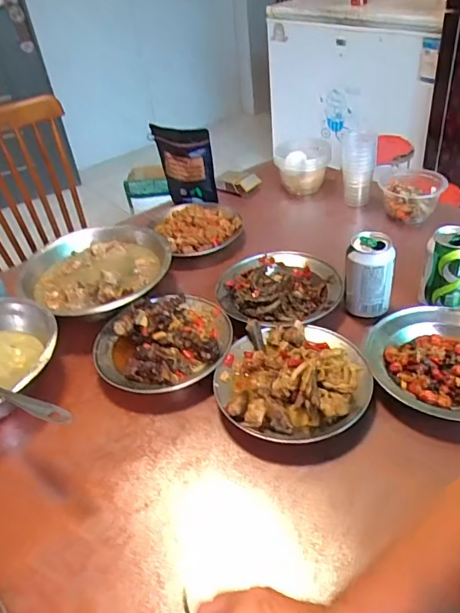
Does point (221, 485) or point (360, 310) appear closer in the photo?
point (221, 485)

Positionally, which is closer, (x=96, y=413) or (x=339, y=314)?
(x=96, y=413)

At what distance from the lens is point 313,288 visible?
2.475ft

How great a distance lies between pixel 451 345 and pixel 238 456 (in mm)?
321

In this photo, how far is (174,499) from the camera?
51.9cm

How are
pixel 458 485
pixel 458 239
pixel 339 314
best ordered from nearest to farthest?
1. pixel 458 485
2. pixel 458 239
3. pixel 339 314

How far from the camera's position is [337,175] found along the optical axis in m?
1.099

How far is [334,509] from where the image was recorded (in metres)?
0.496

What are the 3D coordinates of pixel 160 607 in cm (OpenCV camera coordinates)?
(-6.3, 27.2, 43.7)

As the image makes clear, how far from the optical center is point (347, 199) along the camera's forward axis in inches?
39.16

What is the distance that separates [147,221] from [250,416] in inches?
22.60

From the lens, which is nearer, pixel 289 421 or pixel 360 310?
pixel 289 421

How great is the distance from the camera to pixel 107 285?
2.489ft

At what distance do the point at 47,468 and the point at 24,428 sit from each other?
0.086 metres

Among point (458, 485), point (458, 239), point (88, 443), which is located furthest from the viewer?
point (458, 239)

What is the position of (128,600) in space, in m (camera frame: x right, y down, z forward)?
(-0.093, 0.271, 0.445)

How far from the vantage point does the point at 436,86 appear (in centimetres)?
206.8

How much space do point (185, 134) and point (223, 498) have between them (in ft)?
2.150

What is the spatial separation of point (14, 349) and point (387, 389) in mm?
520

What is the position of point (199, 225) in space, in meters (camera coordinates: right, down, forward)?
(-0.057, -0.150, 0.890)

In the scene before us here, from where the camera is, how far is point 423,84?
2042 millimetres

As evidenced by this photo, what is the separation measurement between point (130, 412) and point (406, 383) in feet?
1.134

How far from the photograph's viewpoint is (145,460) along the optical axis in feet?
1.846
